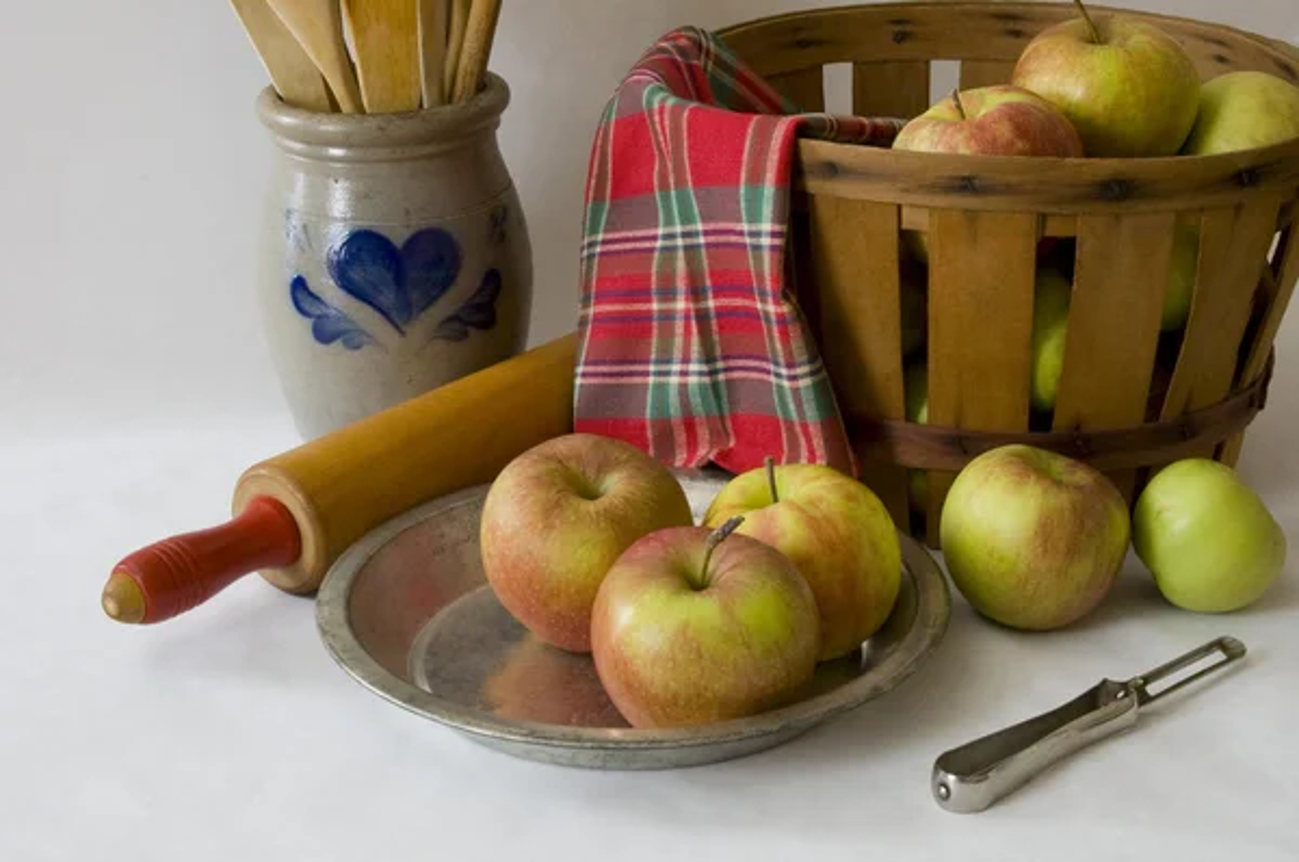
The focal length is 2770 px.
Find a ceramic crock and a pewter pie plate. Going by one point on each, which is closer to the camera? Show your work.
Ceramic crock: pixel (388, 254), depth ≈ 118.3 cm
Pewter pie plate: pixel (546, 689), depth ≈ 103.5 cm
Depths: 103.5 < 118.3
Closer: pewter pie plate
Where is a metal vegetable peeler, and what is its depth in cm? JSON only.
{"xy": [1059, 733], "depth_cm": 97.7}
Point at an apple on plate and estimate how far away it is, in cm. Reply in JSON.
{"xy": [702, 629], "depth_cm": 94.6}
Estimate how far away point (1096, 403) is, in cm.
109.0
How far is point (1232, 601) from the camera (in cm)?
106.2
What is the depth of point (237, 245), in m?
1.342
